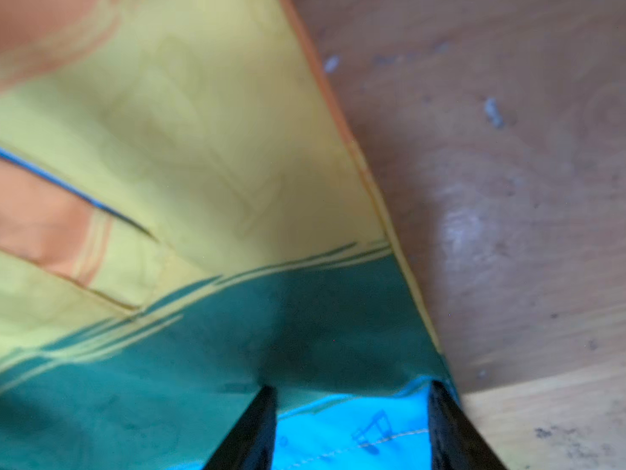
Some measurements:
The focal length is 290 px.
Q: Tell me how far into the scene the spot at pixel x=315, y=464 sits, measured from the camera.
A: About 10.9 cm
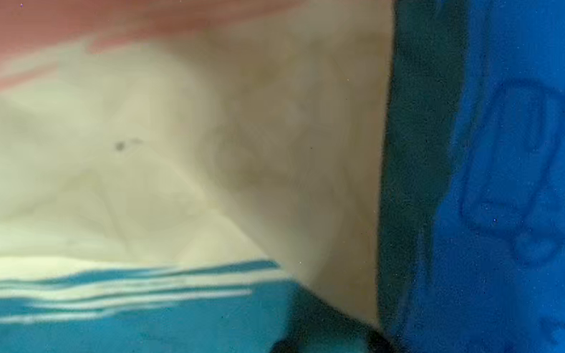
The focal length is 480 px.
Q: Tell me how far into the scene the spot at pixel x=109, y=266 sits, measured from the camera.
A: About 9.8 cm
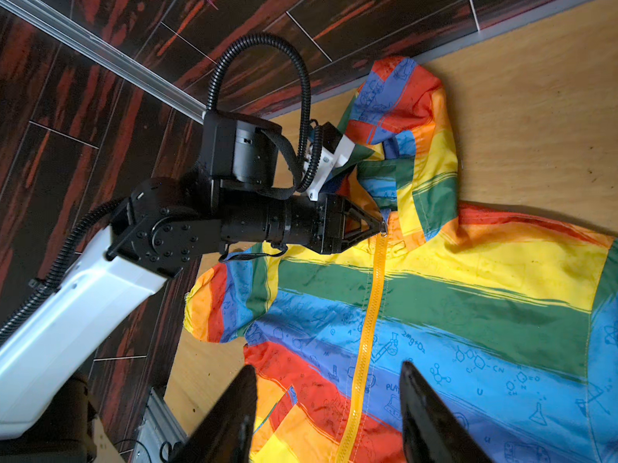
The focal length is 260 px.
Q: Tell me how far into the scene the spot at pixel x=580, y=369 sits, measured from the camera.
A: About 20.4 cm
